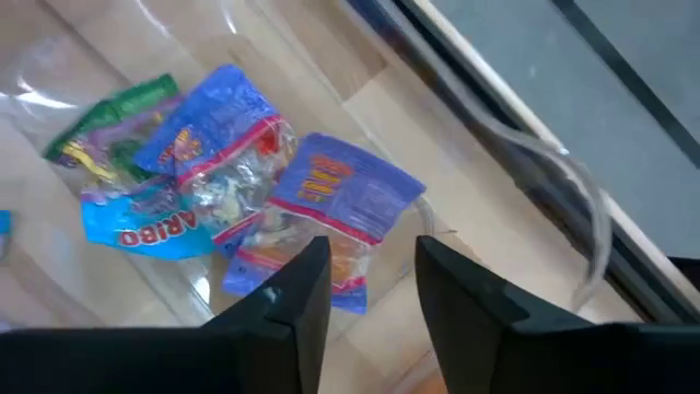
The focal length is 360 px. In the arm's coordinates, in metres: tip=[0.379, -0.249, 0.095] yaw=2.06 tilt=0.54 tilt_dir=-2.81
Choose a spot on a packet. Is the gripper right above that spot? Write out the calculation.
Packet: pixel (343, 193)
Going straight down, the gripper lands at: (353, 255)
Gap right in the picture ≈ -0.006 m
Gap up in the picture ≈ 0.031 m
Picture right, in the arm's axes = (cos(yaw), sin(yaw)) = (cos(2.06), sin(2.06)) = (-0.470, 0.883)
Picture up, in the arm's axes = (-sin(yaw), cos(yaw)) = (-0.883, -0.470)
Move = gap right · picture right + gap up · picture up = -0.006 · (-0.470, 0.883) + 0.031 · (-0.883, -0.470) = (-0.025, -0.020) m
New position = tip + move = (0.379, -0.249) + (-0.025, -0.020) = (0.354, -0.269) m
Distance to move = √((-0.025)² + (-0.020)²) = 0.032 m
Lined up (within 0.02 m)? 0.032 ≥ 0.02, so no
